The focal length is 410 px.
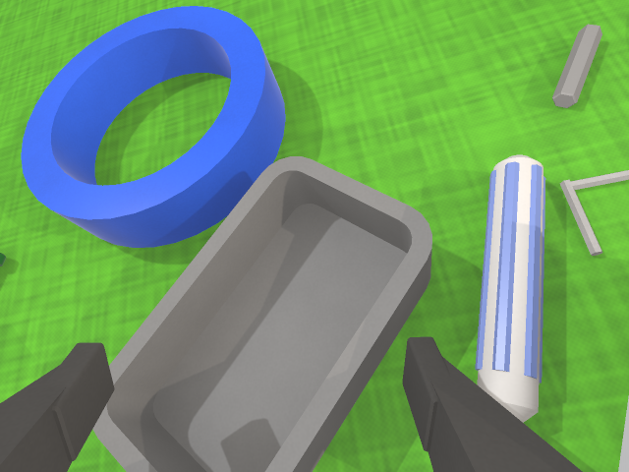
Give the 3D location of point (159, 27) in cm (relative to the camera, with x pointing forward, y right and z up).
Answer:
(17.2, -6.5, 8.8)

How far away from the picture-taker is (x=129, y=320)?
5.66 inches

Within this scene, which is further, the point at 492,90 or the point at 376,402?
the point at 492,90

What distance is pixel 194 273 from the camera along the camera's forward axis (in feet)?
0.38

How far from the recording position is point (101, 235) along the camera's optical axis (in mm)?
151

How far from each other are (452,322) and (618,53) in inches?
4.44

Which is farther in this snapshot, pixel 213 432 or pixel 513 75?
pixel 513 75

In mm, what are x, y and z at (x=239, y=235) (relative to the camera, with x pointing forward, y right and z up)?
(123, -23, 0)

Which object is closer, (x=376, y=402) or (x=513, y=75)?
(x=376, y=402)

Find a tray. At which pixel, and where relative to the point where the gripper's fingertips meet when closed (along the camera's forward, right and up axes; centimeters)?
[269,328], offset (3.0, -0.1, 0.1)

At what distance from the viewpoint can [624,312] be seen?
0.356ft

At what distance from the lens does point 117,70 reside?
181 mm

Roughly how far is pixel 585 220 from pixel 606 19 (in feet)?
0.28

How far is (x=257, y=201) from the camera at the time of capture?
0.12m

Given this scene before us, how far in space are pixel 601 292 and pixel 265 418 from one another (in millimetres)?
100

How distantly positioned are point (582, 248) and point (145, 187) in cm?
13.6

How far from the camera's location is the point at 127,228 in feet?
0.46

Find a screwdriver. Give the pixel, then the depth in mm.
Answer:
(513, 287), 104 mm

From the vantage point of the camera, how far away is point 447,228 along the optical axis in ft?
0.43
